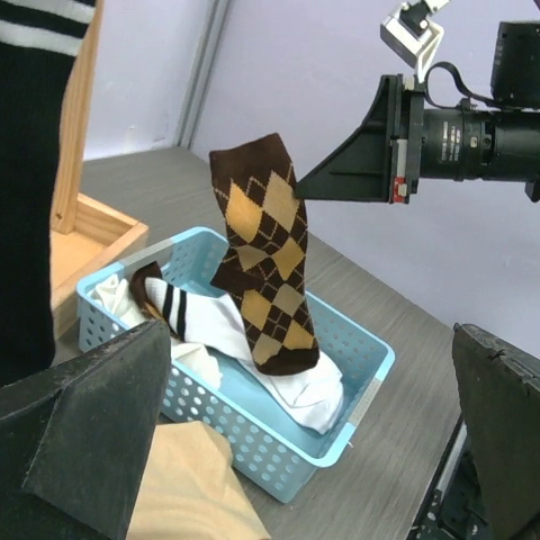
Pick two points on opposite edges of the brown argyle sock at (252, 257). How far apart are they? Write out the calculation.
Physical span ≈ 7.5 cm
Opposite edges: (223, 260), (305, 252)
Span in pixels = √((305 - 223)² + (260 - 252)²) = 82 px
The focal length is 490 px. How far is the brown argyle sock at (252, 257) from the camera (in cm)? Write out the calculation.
Distance from the camera = focal length · physical span / span in pixels = 490 · 7.5 / 82 = 44.8 cm
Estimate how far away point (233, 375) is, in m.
0.547
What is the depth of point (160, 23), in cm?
79.8
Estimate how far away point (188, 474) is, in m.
0.401
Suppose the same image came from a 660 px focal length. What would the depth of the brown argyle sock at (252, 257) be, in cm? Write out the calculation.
Distance from the camera = focal length · physical span / span in pixels = 660 · 7.5 / 82 = 60.4 cm
